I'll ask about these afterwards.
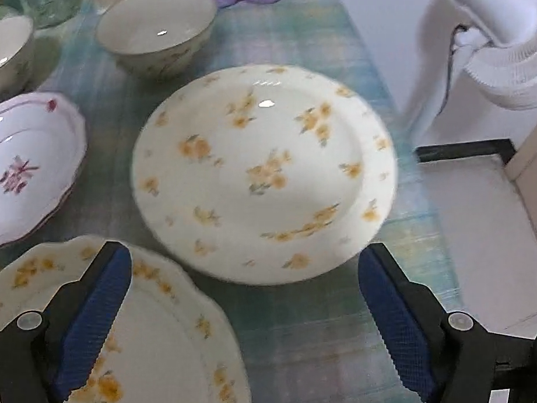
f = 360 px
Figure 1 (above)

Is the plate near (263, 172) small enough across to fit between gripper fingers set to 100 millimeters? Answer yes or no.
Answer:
No
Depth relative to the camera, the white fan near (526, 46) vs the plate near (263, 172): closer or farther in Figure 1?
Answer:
Farther
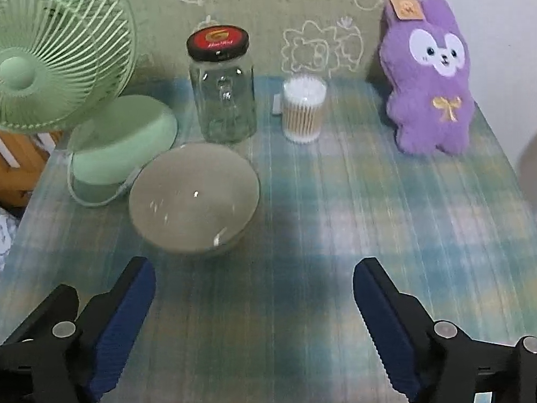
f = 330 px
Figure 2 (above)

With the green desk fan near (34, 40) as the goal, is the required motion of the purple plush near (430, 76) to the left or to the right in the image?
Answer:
Left
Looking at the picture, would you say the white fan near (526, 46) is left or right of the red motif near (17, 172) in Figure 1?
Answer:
Right
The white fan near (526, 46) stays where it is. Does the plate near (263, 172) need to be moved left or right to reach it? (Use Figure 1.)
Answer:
Right
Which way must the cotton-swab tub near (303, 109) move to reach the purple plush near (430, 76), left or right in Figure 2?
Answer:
Right
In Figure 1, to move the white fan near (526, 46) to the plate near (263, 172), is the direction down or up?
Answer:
Down
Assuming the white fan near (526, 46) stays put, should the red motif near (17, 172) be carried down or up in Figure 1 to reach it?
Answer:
Up
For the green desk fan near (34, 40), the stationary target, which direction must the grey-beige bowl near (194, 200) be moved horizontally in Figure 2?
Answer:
Left
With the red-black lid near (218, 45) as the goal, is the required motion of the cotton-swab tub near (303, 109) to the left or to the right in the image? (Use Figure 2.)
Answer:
Left
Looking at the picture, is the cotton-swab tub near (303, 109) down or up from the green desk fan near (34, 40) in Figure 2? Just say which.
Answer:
Down
